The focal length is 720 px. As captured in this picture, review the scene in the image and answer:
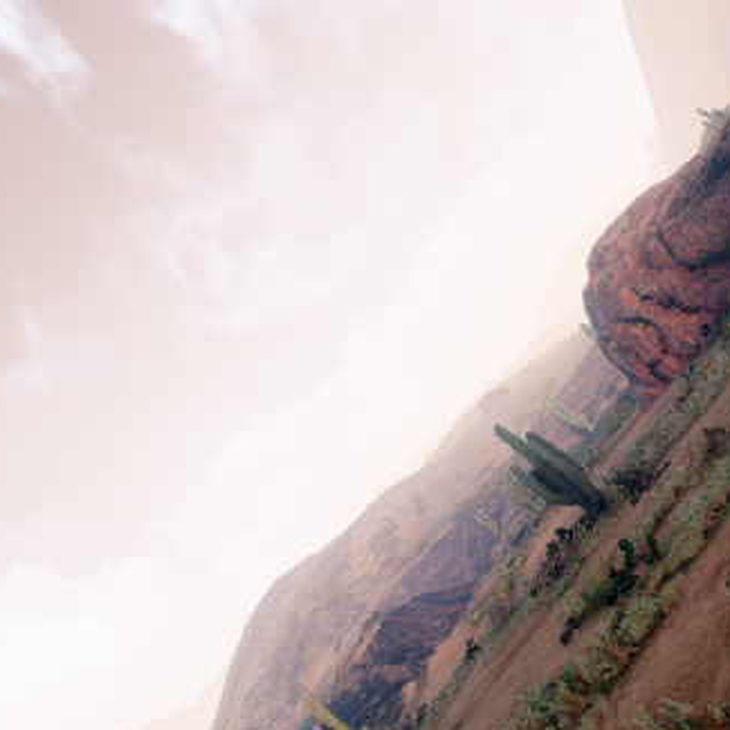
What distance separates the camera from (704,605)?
247 inches

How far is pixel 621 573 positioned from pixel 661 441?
22.4 ft

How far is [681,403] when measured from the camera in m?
16.8

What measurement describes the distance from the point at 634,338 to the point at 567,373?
5697 cm

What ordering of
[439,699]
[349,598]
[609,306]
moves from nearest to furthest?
1. [439,699]
2. [609,306]
3. [349,598]

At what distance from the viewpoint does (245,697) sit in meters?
76.3

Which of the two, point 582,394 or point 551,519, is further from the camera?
point 582,394

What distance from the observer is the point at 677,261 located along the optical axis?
2160 cm

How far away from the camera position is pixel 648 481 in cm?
1297

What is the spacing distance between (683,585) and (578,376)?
63.6 m

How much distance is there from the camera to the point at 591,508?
15698 millimetres

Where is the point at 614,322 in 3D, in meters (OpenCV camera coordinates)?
(8.70, -1.50, 24.90)

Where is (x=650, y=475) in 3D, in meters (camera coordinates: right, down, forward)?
(5.26, 2.01, 13.20)

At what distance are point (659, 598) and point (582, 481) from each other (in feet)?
27.6

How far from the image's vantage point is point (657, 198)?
910 inches

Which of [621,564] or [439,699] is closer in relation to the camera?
[621,564]

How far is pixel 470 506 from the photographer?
64.6m

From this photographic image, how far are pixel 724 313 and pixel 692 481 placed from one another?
13251 millimetres

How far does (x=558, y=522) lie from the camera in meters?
26.0

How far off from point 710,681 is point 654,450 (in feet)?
34.4

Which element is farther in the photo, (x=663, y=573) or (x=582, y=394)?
(x=582, y=394)

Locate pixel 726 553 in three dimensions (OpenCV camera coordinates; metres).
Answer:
(3.35, 1.74, 6.64)

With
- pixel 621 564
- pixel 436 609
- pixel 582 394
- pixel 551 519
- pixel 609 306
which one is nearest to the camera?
pixel 621 564
